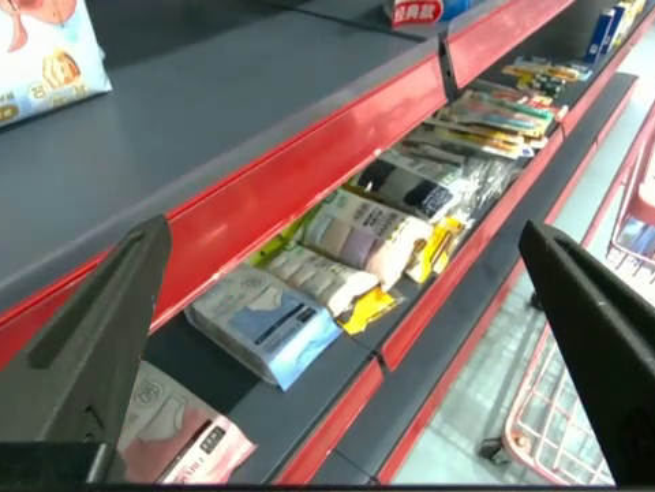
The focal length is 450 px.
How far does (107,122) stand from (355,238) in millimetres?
510

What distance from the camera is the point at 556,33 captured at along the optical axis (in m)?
1.469

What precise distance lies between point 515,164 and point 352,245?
45.7 centimetres

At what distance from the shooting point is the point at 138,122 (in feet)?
0.788

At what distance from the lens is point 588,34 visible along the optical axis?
4.610 feet

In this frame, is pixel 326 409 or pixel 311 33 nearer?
pixel 311 33

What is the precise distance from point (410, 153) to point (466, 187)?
0.605 ft

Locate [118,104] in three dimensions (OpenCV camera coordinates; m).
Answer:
(-0.122, -0.082, 0.257)

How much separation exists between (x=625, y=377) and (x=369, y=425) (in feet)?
3.024

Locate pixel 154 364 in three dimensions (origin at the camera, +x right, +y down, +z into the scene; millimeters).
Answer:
(-232, 158, 588)

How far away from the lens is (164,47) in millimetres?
334

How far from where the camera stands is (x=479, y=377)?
1.162 metres

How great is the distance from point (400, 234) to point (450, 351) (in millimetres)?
489

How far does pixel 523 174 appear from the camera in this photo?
945mm

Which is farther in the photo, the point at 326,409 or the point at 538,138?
the point at 538,138

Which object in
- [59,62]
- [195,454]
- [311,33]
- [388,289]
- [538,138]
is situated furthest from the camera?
[538,138]

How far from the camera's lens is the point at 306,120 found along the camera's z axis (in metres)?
0.247

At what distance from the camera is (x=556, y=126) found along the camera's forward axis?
3.656ft

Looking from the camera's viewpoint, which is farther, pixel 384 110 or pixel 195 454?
pixel 195 454

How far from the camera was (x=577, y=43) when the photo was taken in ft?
4.691

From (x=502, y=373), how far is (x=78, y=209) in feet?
3.896

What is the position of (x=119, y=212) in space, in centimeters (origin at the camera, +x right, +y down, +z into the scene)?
(-8.6, -1.4, 18.2)

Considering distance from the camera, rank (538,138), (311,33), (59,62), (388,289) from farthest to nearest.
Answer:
(538,138) → (388,289) → (311,33) → (59,62)
